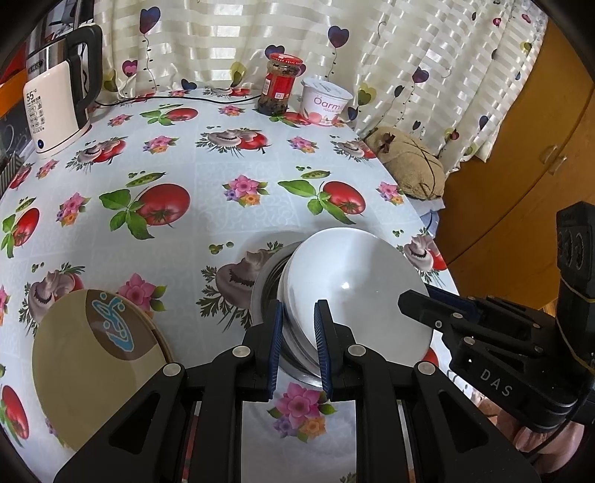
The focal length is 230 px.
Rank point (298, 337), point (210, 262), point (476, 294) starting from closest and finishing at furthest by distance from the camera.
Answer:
1. point (298, 337)
2. point (210, 262)
3. point (476, 294)

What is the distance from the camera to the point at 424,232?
32.3 cm

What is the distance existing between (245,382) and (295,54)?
0.610 m

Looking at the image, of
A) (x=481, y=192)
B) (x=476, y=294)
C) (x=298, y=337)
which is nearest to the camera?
(x=298, y=337)

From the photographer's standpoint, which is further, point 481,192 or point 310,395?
point 481,192

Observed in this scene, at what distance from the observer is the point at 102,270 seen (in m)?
0.166

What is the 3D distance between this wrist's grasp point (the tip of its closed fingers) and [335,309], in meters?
0.043

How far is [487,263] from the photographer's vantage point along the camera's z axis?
27.45 inches

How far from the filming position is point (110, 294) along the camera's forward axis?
0.132m

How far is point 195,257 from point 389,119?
2.510 feet

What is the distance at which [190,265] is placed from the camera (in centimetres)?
20.1

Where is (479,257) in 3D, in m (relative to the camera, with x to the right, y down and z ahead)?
(0.772, 0.033, 0.732)

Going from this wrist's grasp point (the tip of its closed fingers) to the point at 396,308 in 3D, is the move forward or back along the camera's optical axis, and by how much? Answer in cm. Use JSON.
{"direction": "forward", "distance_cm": 2.4}

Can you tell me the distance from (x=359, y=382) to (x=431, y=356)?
22.1 cm

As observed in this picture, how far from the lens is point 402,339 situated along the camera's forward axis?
141mm

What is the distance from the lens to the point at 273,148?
343mm

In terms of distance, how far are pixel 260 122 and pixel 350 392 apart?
441 millimetres

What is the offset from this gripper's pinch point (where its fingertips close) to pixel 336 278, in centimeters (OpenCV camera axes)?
(2.9, -1.4, 3.1)

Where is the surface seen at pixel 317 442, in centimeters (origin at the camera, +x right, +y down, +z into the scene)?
(1.9, 16.5, 14.3)

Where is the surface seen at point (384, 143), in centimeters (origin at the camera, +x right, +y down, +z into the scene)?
(26.5, -31.6, 59.4)

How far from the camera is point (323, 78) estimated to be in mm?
483

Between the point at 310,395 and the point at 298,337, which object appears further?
the point at 310,395

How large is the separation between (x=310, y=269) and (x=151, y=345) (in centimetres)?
12.5

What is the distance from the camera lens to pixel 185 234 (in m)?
0.217

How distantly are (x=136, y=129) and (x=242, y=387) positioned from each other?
433 mm

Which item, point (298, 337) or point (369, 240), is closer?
point (298, 337)

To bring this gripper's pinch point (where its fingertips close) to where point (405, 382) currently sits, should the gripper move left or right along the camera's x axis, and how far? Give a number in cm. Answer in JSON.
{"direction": "right", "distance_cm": 3.8}
